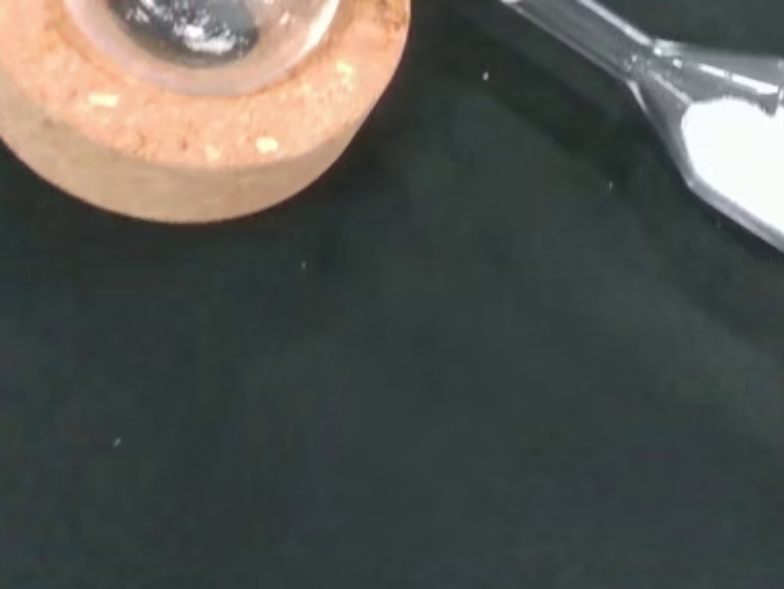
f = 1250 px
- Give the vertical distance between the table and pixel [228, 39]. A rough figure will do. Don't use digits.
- Thirty-three millimetres.
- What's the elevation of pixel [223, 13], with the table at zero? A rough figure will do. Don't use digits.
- Thirty-six millimetres.
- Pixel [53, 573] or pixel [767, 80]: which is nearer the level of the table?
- Pixel [53, 573].
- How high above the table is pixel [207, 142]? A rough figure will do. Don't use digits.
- Twenty-eight millimetres.
